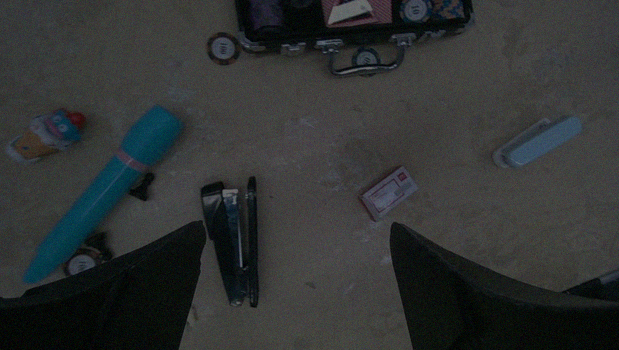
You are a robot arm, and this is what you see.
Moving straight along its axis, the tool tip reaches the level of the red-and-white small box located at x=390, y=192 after 17.8 centimetres.
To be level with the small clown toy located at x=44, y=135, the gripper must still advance 16.4 centimetres.
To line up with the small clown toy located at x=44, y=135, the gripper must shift left.
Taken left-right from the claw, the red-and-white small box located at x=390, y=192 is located 10.8 centimetres to the right.
